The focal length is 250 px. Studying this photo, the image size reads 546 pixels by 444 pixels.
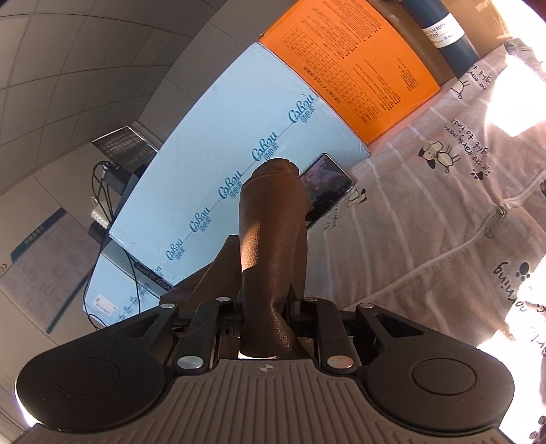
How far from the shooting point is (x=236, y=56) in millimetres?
3193

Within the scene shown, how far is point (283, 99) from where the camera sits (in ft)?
1.193

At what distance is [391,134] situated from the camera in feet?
1.268

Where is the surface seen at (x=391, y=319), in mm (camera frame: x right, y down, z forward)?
(44, 32, 76)

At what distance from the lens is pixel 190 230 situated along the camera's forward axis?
0.457m

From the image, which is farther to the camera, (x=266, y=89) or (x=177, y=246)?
(x=177, y=246)

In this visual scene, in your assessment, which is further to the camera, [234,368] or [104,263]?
[104,263]

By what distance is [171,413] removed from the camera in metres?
0.038

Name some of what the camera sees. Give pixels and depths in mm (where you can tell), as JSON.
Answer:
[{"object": "zip", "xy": [495, 222]}, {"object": "pinkish striped cover", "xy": [427, 205], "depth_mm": 214}, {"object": "phone", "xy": [324, 188], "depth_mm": 396}]

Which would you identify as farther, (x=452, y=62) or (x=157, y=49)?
(x=157, y=49)

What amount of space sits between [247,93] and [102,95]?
3.116m

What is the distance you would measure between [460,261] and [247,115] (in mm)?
349

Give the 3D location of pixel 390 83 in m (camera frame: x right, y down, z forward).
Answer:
(0.220, -0.251, 0.354)

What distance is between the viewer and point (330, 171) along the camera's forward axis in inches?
15.40

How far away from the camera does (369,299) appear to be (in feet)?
0.660

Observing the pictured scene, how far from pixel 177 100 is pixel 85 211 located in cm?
240.6

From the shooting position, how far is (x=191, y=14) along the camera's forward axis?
2.396 m

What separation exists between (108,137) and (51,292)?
103.26 inches
